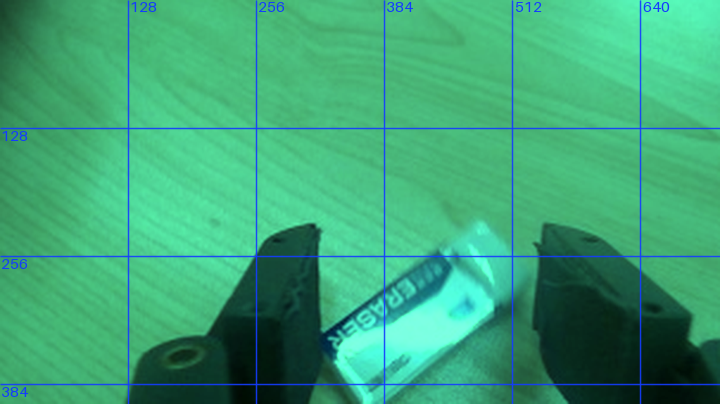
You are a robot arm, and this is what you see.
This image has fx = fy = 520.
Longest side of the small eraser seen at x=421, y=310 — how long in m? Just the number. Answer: 0.044
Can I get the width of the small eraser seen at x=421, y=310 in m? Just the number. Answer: 0.017
